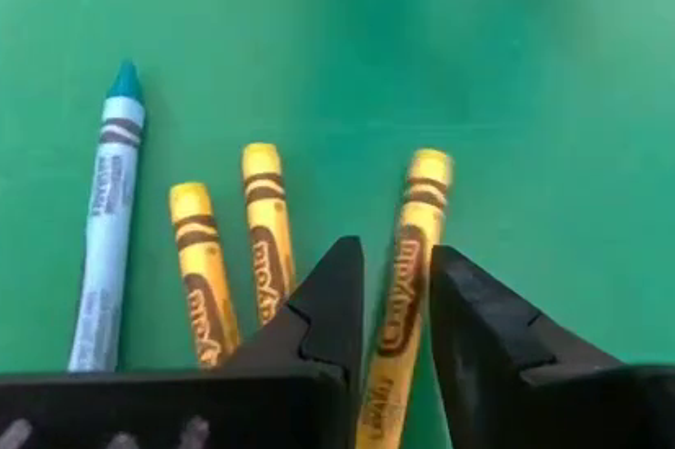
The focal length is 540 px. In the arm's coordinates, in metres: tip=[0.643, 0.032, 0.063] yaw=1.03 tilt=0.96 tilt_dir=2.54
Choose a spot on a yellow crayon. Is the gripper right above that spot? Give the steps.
Yellow crayon: at (402, 297)
Going straight down, the gripper lands at: (389, 283)
Gap right in the image ≈ 0.002 m
Gap up in the image ≈ -0.003 m
Image right, in the arm's axes = (cos(yaw), sin(yaw)) = (cos(1.03), sin(1.03)) = (0.515, 0.857)
Image up, in the arm's axes = (-sin(yaw), cos(yaw)) = (-0.857, 0.515)
Move = gap right × image right + gap up × image up = 0.002 × (0.515, 0.857) + (-0.003) × (-0.857, 0.515) = (0.004, 0.000) m
New position = tip + move = (0.643, 0.032) + (0.004, 0.000) = (0.647, 0.032) m
Distance to move = √(0.004² + 0.000²) = 0.004 m
Lined up (within 0.02 m)? 0.004 < 0.02, so yes
